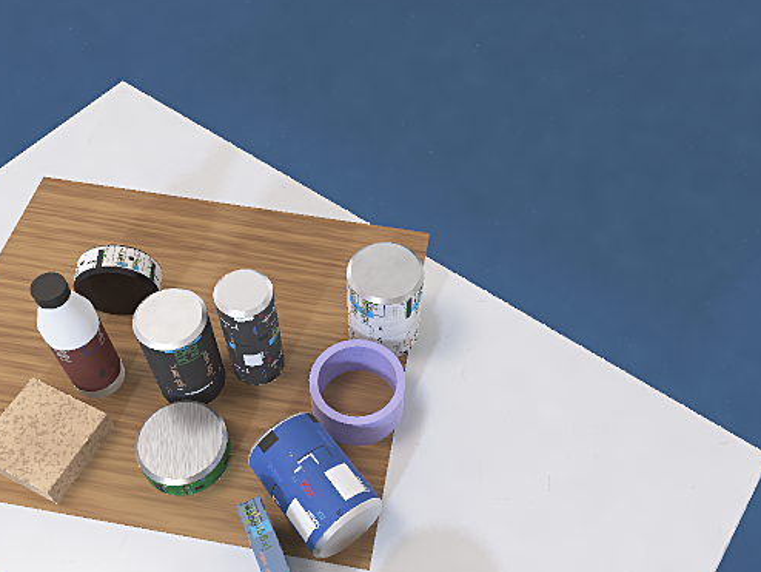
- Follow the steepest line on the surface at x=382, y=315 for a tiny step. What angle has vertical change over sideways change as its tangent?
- Approximately 90°.
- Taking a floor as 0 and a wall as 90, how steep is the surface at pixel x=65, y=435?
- Approximately 0°.
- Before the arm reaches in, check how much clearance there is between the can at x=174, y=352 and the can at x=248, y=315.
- Approximately 0.8 cm.
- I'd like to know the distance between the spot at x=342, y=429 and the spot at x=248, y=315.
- Approximately 14.2 cm.
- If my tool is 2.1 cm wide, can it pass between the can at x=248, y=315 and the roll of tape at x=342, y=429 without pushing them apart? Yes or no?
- Yes.
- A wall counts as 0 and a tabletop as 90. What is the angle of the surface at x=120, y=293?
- Approximately 0°.
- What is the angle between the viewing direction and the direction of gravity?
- Approximately 35°.
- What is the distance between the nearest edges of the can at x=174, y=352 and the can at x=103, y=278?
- Approximately 5.7 cm.
